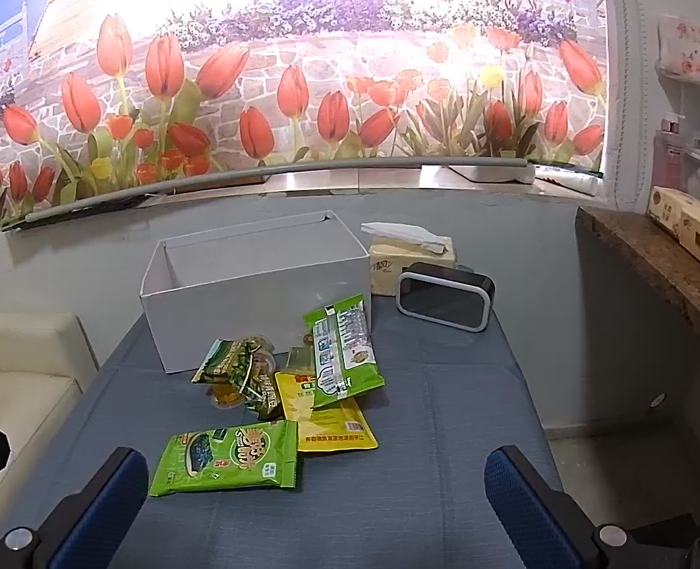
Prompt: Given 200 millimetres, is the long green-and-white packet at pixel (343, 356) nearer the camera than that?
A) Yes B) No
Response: B)

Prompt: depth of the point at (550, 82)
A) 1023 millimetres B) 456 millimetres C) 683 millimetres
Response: C)

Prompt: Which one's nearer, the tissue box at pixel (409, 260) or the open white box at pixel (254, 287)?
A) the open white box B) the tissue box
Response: A)

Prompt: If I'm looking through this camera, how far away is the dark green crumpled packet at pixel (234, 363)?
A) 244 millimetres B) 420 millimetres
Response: B)

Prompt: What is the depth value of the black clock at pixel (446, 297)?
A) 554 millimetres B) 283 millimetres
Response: A)

